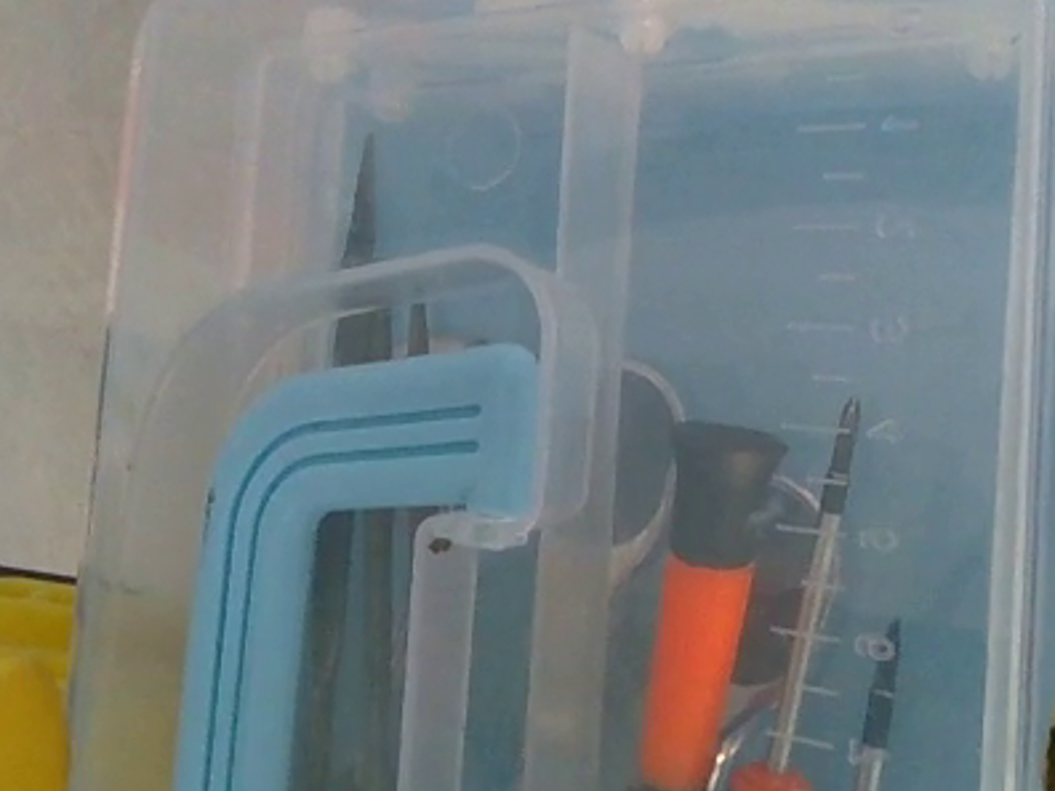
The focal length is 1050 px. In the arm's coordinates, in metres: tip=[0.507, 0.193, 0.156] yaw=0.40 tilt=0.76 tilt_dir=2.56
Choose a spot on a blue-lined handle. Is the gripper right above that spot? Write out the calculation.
Blue-lined handle: pixel (251, 592)
Spot straight below the gripper: (734, 634)
Error right in the picture: about -0.057 m
Error up in the picture: about 0.006 m
Picture right, in the arm's axes = (cos(yaw), sin(yaw)) = (cos(0.40), sin(0.40)) = (0.921, 0.389)
Picture up, in the arm's axes = (-sin(yaw), cos(yaw)) = (-0.389, 0.921)
Move = error right * picture right + error up * picture up = -0.057 * (0.921, 0.389) + 0.006 * (-0.389, 0.921) = (-0.055, -0.017) m
Target = tip + move = (0.507, 0.193) + (-0.055, -0.017) = (0.452, 0.176) m
Length of the move = sqrt((-0.055)^2 + (-0.017)^2) = 0.058 m
Lined up (within 0.02 m)? 0.058 >= 0.02, so no
